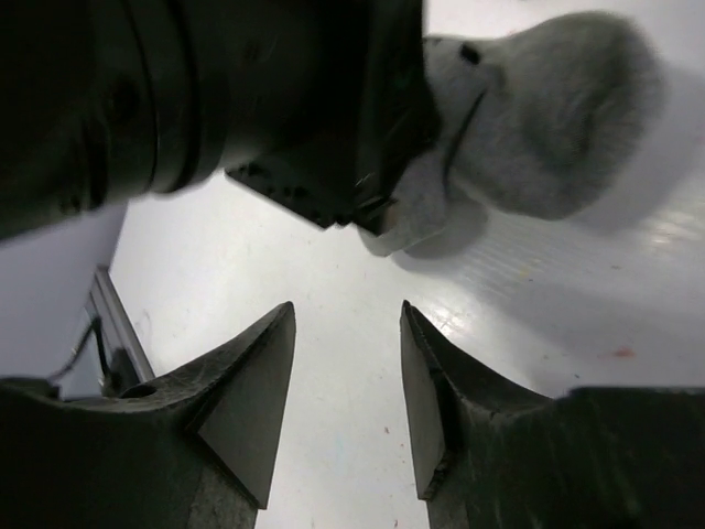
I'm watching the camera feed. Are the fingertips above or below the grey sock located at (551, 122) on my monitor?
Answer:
Below.
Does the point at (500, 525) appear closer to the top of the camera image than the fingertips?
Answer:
No.
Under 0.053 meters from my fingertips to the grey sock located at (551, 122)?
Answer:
No.
